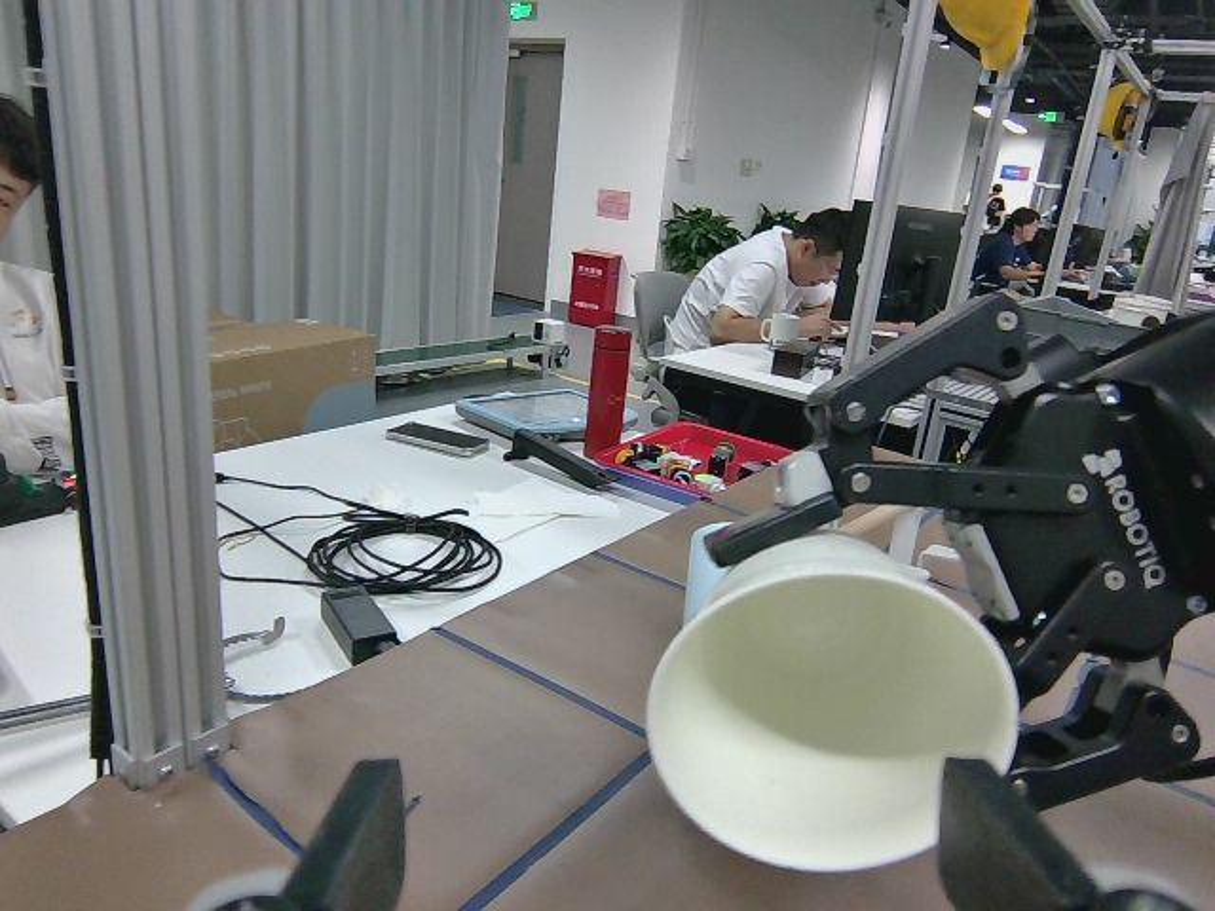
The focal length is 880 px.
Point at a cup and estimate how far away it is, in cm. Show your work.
Location: (817, 693)
Edges: (718, 840), (935, 591)
Apparent span = sqrt((935 - 718)^2 + (840 - 591)^2) = 330 px
Real span ≈ 10.3 cm
Depth = focal length * real span / apparent span = 880 * 10.3 / 330 = 27.5 cm
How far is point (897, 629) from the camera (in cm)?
27.1
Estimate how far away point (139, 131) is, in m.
0.421
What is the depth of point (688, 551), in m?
0.951
